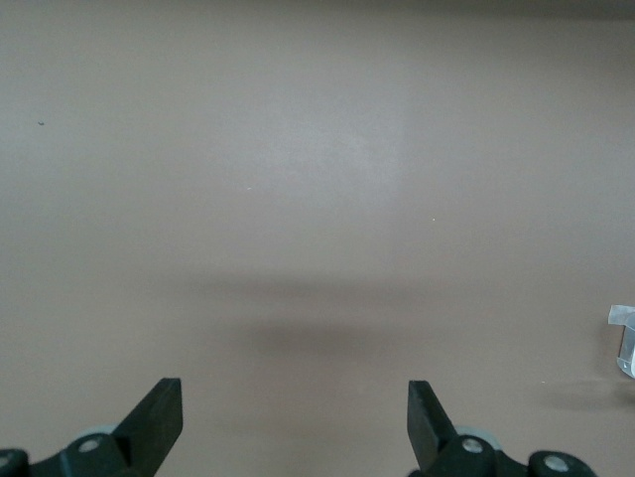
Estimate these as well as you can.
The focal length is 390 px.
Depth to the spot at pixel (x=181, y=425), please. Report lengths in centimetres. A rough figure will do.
approx. 15 cm

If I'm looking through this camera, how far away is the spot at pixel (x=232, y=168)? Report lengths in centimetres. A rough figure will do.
approx. 56 cm

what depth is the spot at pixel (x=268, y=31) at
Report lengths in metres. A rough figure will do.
approx. 0.54 m

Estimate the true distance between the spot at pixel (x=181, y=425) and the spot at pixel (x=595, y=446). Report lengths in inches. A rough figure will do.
approx. 28 in

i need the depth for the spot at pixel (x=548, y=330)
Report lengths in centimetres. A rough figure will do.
approx. 58 cm

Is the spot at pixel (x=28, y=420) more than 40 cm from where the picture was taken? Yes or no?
yes

